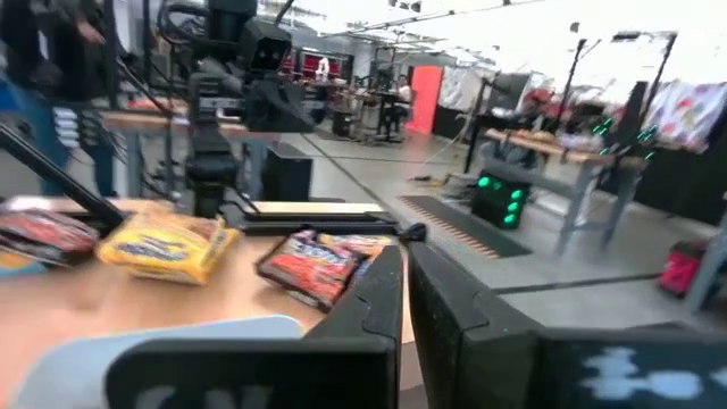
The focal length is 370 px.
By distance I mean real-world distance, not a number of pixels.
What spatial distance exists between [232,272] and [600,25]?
5.163 m

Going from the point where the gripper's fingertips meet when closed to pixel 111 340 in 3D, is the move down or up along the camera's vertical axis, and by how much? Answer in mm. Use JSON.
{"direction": "down", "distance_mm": 90}

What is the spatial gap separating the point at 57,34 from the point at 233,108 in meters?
1.888

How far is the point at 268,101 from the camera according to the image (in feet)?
1.356

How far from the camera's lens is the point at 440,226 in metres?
3.302

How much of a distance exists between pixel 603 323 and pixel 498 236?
119.8 cm

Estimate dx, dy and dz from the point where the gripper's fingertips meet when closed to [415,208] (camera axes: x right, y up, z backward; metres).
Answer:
(0.524, -0.032, -3.579)

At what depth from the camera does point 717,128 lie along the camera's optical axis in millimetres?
3514

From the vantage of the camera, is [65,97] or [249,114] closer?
[249,114]

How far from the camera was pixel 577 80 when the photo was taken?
401.7cm

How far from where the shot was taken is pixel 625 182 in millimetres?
3302

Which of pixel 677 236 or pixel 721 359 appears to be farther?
pixel 677 236

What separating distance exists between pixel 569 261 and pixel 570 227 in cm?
32.8

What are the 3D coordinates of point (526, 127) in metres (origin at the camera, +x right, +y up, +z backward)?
(1.731, 0.794, -3.854)

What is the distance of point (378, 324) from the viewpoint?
0.202 ft

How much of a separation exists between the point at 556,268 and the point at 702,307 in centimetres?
92.6

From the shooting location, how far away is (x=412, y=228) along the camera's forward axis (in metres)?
0.741

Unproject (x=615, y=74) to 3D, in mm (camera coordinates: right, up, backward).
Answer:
(2647, 1346, -3807)

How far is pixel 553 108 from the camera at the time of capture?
3.860 m

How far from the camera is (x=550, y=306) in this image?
7.379 feet

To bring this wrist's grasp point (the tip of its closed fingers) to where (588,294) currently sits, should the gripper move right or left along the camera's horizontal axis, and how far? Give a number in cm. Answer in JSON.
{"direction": "right", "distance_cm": 151.1}

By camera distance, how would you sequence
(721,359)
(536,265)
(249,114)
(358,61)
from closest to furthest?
(721,359) → (249,114) → (536,265) → (358,61)

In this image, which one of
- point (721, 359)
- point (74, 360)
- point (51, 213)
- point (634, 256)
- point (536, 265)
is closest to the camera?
point (721, 359)

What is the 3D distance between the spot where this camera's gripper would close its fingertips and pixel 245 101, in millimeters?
360

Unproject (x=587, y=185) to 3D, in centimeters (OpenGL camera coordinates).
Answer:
(187.8, 14.6, -303.7)

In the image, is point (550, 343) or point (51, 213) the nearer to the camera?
point (550, 343)

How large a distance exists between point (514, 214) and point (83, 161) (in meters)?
3.250
